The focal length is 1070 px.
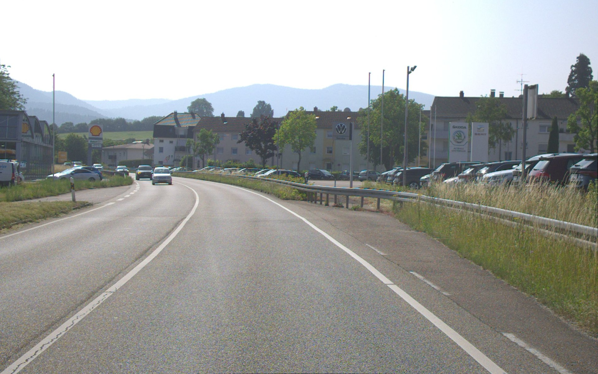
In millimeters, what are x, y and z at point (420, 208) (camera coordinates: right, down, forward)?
(3884, 799, 33740)

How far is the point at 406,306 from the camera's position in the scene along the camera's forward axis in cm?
1213

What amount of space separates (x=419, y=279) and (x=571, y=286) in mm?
3263

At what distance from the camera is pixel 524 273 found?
1529cm

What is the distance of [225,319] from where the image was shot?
35.5 ft

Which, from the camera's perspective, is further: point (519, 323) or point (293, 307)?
point (293, 307)

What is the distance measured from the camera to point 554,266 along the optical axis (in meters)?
13.6

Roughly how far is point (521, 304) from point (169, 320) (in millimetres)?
4411

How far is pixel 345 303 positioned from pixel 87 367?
472cm

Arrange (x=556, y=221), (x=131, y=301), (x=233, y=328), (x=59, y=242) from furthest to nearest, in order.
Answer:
1. (x=59, y=242)
2. (x=556, y=221)
3. (x=131, y=301)
4. (x=233, y=328)

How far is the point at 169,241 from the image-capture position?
74.4 feet

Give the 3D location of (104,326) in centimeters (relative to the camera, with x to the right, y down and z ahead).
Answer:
(-188, 139, 1045)

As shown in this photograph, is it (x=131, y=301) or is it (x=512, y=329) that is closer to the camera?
(x=512, y=329)

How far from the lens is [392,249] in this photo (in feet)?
68.3

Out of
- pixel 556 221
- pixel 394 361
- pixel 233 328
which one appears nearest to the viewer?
pixel 394 361

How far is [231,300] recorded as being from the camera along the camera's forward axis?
1256 centimetres

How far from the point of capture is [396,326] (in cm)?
1056

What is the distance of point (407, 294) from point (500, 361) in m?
4.65

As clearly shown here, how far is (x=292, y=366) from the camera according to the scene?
27.6ft

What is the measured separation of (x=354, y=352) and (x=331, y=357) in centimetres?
37

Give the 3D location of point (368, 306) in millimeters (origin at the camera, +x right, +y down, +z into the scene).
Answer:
(819, 1394, 12130)

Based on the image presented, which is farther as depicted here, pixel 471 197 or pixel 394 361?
pixel 471 197

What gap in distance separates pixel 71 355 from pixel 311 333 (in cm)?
230
